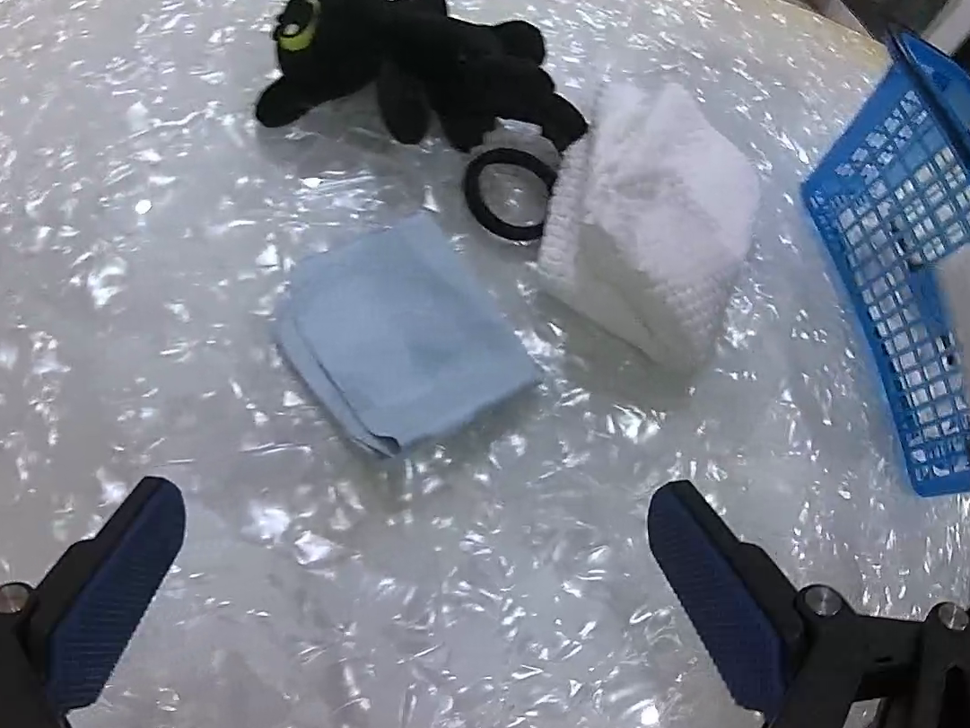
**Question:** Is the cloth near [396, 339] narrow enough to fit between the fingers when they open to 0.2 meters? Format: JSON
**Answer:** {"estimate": true}

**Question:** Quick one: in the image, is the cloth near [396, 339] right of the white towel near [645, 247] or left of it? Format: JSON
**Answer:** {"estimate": "left"}

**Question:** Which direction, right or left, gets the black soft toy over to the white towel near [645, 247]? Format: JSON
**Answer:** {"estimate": "right"}

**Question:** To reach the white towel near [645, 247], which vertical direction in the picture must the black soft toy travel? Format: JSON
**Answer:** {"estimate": "down"}

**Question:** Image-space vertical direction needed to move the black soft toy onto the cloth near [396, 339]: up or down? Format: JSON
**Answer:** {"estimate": "down"}

